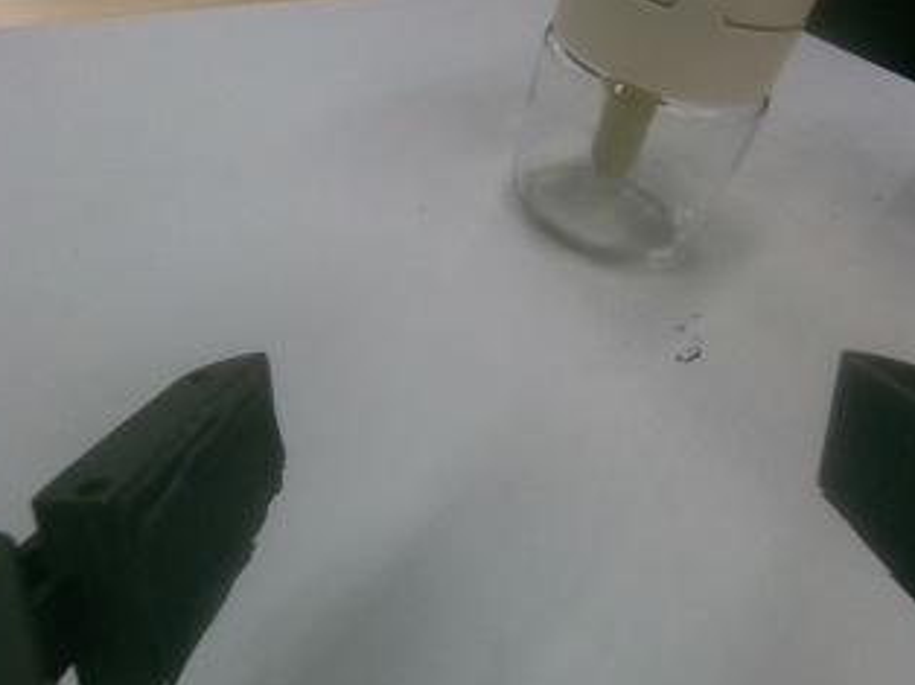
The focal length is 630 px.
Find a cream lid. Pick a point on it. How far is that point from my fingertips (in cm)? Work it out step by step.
Where the fingertips would meet: at (540, 383), depth ≈ 11.4 cm
Cream lid: at (694, 45), depth ≈ 18.6 cm
Ahead = object depth - fingertip depth = 18.6 - 11.4 = 7.2 cm
Right of the fingertips ≈ 5.2 cm
Down from the fingertips ≈ -9.5 cm
Total distance = √(ahead² + right² + down²) = √(7.2² + 5.2² + (-9.5)²) = 13.0 cm
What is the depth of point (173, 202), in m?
0.225
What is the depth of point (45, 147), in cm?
23.1
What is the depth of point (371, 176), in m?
0.260
